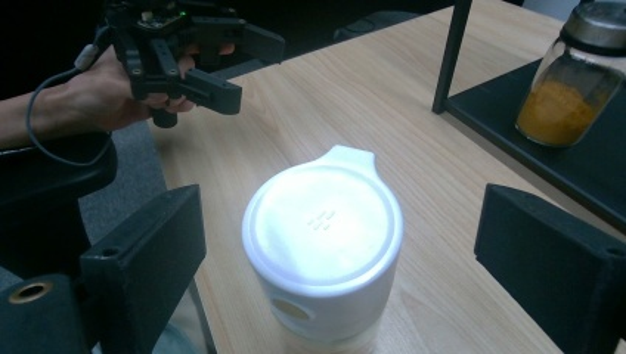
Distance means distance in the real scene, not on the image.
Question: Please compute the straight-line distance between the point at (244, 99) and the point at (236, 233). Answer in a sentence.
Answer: The real-world distance between the point at (244, 99) and the point at (236, 233) is approximately 21.8 centimetres.

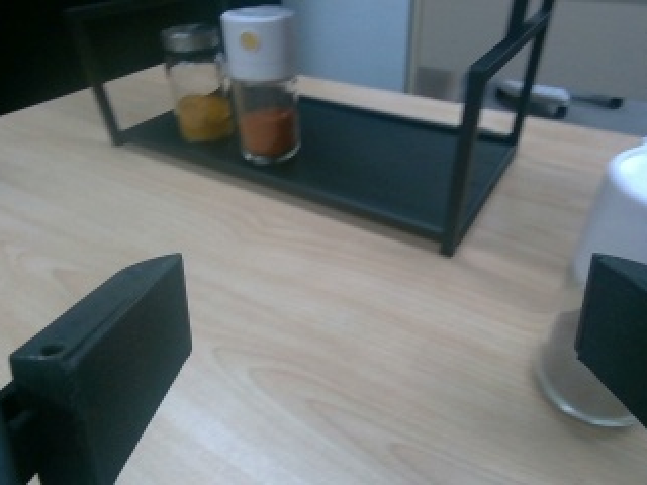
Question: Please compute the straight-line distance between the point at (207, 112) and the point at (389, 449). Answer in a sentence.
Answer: The real-world distance between the point at (207, 112) and the point at (389, 449) is approximately 37.3 centimetres.

